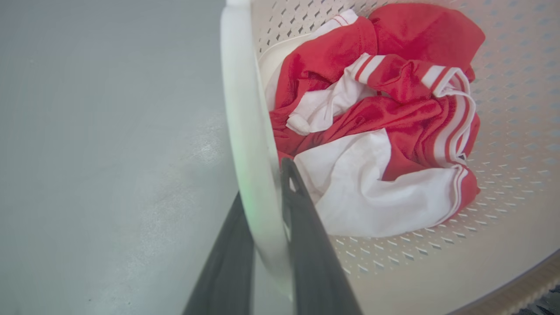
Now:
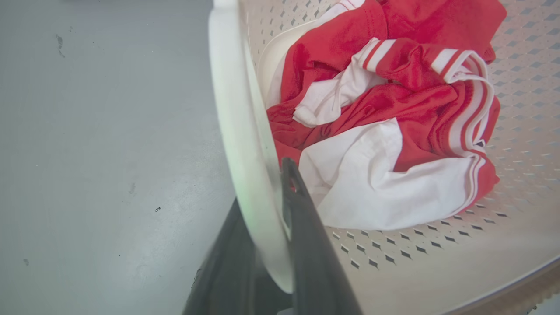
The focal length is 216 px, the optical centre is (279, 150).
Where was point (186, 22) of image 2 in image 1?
out of view
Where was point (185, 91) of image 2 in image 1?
[89, 120]
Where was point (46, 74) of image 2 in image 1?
out of view
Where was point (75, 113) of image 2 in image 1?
out of view
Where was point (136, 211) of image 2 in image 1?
out of view
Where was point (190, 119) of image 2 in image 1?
[104, 172]
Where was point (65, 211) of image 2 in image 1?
out of view
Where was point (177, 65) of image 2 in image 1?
[71, 73]
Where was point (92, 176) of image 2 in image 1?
out of view
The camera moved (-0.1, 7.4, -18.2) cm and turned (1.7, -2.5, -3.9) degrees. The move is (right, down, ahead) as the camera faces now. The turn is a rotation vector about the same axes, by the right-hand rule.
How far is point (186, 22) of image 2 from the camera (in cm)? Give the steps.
Match in image 1: out of view, so can't triangulate
Depth ≈ 39.4 cm
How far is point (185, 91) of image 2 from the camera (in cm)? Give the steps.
Match in image 1: (89, 120)
Lens distortion: too large to triangulate
Depth ≈ 39.6 cm
